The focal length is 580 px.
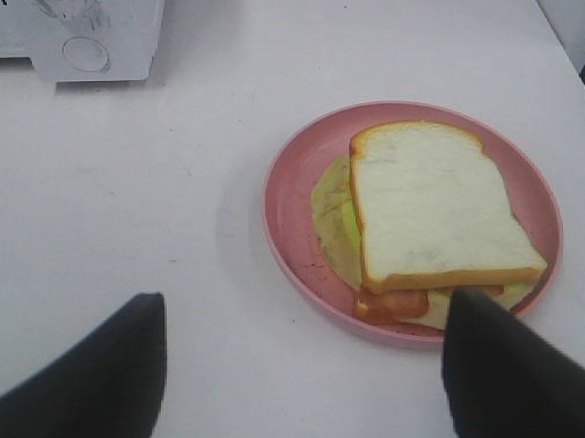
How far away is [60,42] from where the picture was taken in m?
0.467

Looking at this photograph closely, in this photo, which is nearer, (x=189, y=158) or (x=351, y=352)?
(x=351, y=352)

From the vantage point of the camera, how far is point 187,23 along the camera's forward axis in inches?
22.83

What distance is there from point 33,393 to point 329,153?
389mm

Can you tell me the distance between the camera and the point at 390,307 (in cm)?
36.3

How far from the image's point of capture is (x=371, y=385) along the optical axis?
36.2cm

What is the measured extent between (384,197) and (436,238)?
43mm

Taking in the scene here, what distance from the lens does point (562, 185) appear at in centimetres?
45.8

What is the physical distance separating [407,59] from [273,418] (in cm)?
35.6

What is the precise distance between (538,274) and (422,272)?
0.240 feet

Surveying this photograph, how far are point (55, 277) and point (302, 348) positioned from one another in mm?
178

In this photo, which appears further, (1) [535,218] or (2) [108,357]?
(1) [535,218]

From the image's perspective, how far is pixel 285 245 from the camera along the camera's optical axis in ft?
1.362

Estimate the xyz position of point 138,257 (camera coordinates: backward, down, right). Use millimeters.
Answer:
(-416, 27, -109)

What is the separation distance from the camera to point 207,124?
494 mm

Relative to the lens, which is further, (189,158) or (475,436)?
(189,158)

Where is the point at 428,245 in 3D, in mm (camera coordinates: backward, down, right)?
(-358, 16, 84)

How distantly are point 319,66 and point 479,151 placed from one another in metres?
0.197

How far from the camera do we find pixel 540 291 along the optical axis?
1.194ft

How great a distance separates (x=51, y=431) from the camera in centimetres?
7.2

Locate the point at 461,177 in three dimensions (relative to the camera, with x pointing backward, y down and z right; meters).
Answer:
(-0.390, -0.028, 0.115)

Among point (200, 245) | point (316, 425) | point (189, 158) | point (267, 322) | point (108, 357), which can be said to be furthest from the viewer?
point (189, 158)

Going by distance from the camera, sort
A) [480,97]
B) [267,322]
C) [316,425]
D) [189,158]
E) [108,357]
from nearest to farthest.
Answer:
[108,357] → [316,425] → [267,322] → [189,158] → [480,97]
